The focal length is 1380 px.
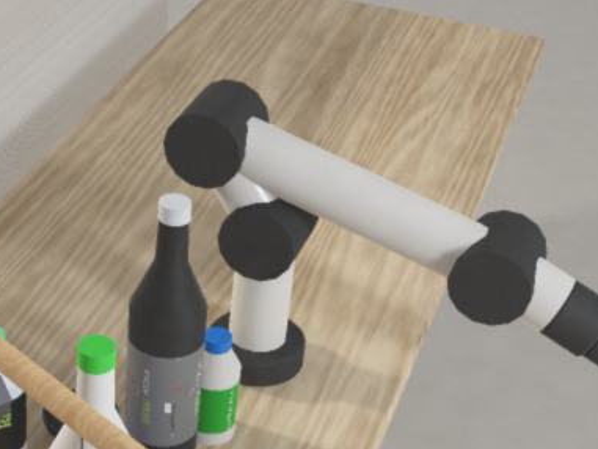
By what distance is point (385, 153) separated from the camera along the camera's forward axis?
203.3cm

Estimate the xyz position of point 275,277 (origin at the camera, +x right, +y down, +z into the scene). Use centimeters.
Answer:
(-2.5, 5.5, 144.9)

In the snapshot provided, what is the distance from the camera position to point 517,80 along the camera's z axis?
2295 mm

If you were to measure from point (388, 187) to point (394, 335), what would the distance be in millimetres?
285

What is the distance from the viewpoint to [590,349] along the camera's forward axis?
4.593ft

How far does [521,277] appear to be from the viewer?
1368 mm

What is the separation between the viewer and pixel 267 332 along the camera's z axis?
1.51 m

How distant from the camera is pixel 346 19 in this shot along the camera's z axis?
244.8cm

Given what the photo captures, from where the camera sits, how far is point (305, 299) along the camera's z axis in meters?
1.69

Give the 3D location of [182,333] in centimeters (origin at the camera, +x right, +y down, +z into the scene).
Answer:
(-10.9, 10.3, 129.3)

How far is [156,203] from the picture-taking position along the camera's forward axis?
1.84 meters
